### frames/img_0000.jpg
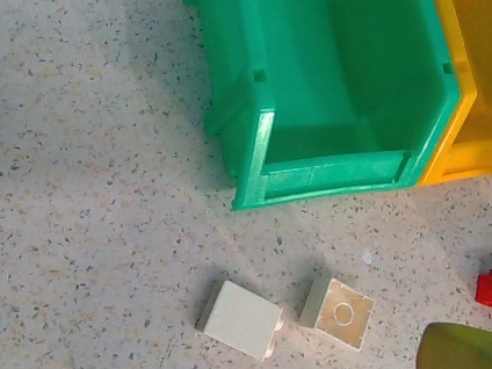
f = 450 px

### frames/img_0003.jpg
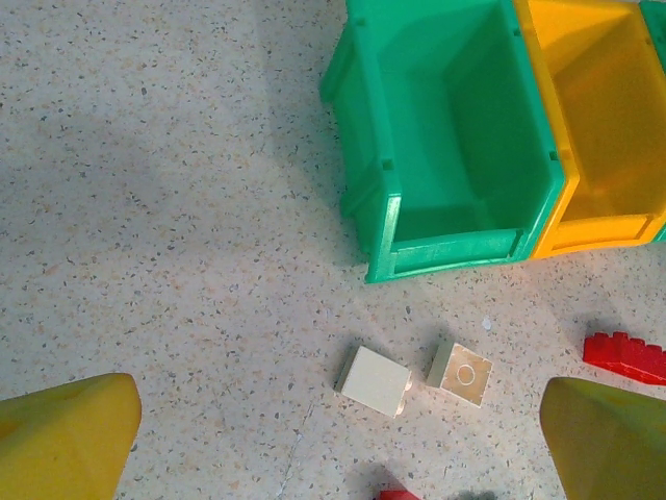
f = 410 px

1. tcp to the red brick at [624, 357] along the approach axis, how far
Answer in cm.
15.7
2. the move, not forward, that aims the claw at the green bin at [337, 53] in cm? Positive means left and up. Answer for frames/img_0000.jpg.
[-10.2, 0.7]
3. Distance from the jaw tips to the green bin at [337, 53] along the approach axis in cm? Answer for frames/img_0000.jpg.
26.2
